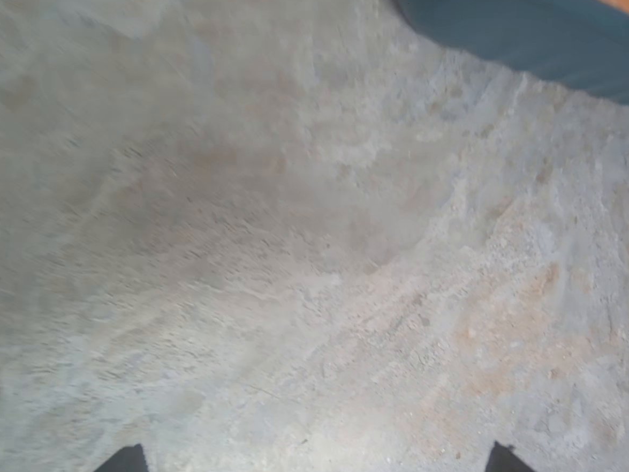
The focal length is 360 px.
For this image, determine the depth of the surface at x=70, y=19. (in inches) I'd estimate 5.5 in.
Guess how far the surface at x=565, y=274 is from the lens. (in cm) I'd estimate 23.1 cm.
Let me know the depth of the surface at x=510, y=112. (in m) Maybe 0.213 m.
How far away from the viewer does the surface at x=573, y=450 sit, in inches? It's 9.3 in away.
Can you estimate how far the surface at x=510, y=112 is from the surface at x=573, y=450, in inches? Around 8.5 in, point to point.
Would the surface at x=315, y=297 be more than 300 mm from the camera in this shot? No.
